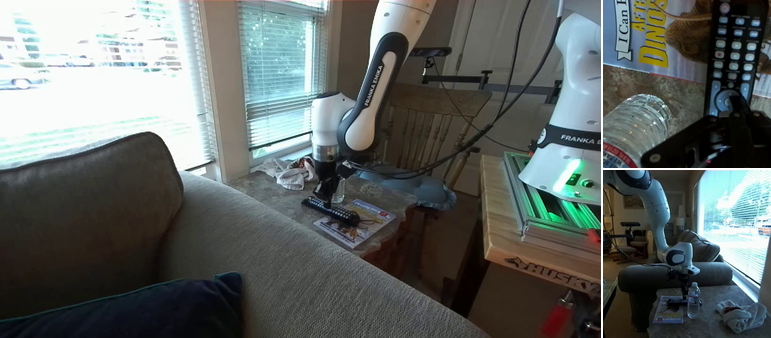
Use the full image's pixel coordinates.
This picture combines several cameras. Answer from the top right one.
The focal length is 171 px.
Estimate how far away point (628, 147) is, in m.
0.13
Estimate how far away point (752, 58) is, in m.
0.16
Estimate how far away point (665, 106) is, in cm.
20.4
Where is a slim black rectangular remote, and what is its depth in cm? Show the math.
Location: (734, 60)
Edge pixels: (708, 55), (758, 59)
Size in the image = sqrt((758 - 708)**2 + (59 - 55)**2) = 50 px
Real size ~ 4.7 cm
Depth = focal length * real size / size in the image = 171 * 4.7 / 50 = 16.1 cm
